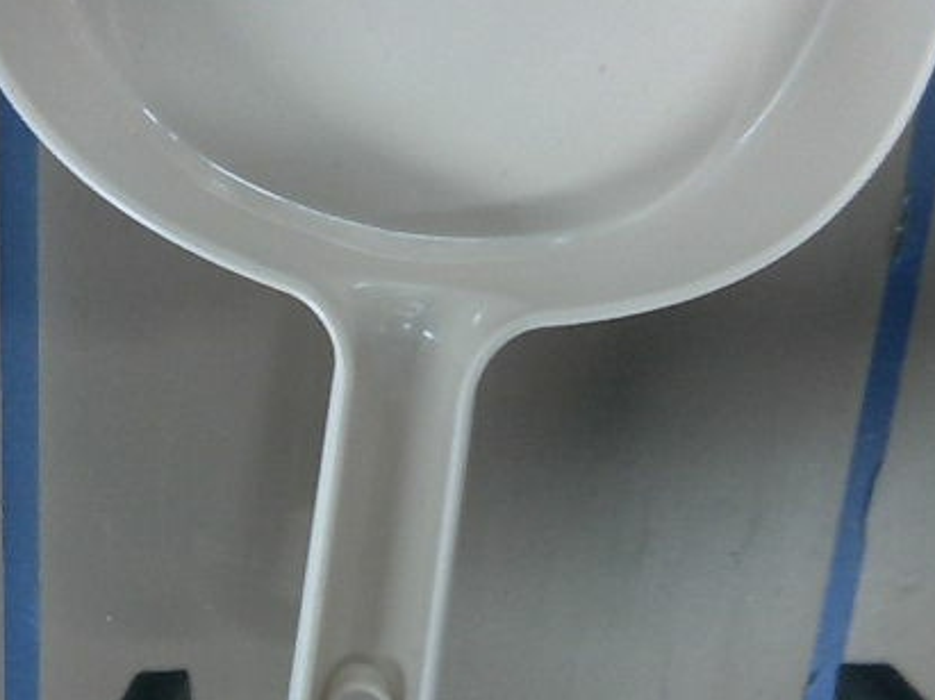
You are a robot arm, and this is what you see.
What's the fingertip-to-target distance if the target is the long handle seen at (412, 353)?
116 mm.
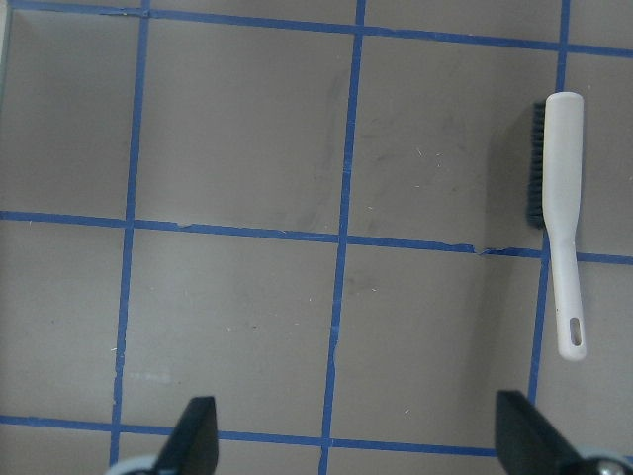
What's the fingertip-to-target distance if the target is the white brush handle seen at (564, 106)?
440 mm.
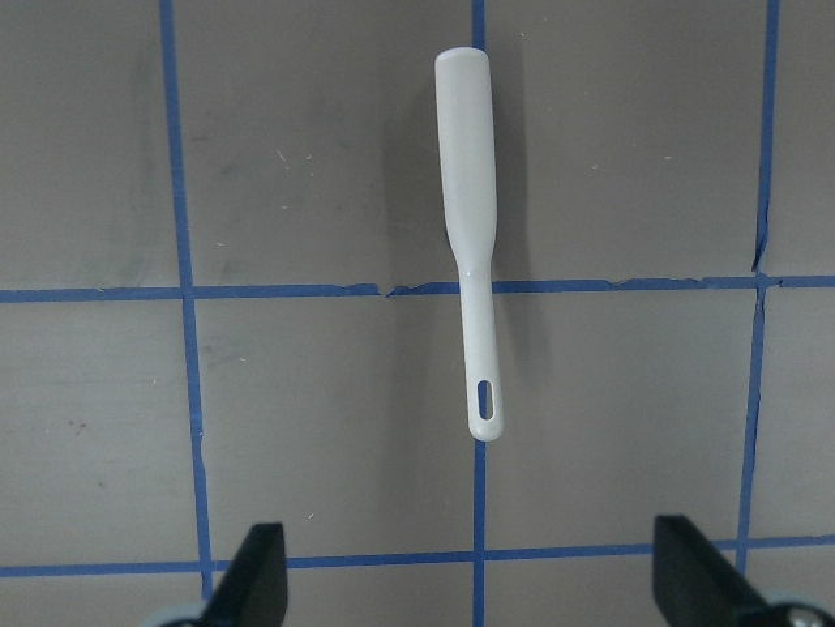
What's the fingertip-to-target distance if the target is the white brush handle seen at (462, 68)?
344 mm.
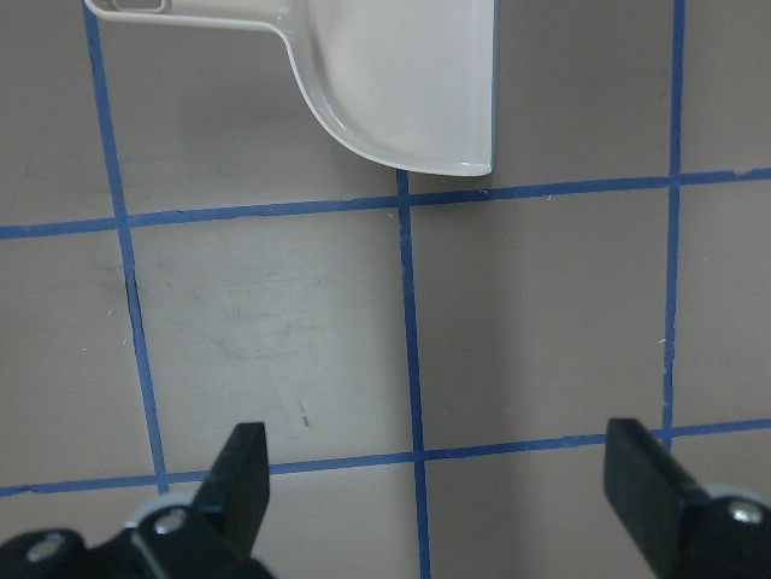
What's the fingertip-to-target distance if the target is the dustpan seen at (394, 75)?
367 mm.
